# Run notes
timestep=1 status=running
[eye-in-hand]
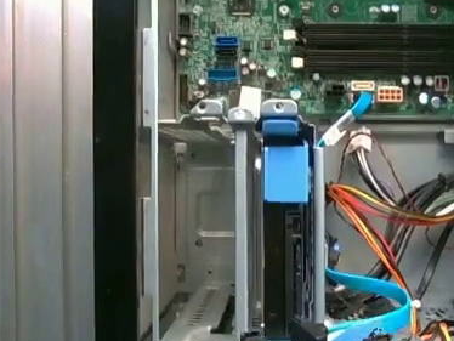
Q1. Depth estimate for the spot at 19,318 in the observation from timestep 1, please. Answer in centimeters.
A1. About 40.5 cm.

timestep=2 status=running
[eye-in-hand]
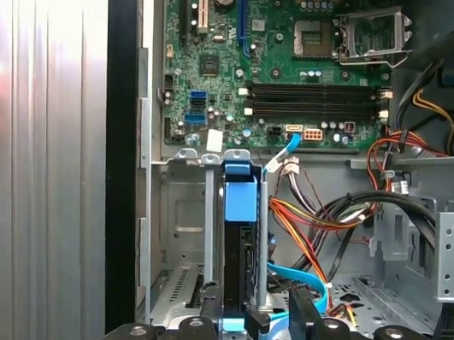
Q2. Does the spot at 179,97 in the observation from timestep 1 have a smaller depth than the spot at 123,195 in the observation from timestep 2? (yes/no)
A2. No.

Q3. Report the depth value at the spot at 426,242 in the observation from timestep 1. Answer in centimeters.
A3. About 36.2 cm.

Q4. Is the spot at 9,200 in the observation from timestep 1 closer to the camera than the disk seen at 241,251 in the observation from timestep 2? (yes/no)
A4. No.

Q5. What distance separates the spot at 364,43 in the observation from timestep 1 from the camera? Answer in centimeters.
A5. About 35.2 cm.

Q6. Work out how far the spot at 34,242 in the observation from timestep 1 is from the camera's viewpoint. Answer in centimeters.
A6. About 40.3 cm.

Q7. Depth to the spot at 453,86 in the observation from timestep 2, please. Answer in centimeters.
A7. About 37.1 cm.

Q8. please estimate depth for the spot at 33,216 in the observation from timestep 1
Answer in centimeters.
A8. About 40.4 cm.

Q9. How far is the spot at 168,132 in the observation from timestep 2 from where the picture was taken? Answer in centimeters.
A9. About 36.4 cm.

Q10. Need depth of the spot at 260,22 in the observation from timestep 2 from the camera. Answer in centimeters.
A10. About 36.3 cm.

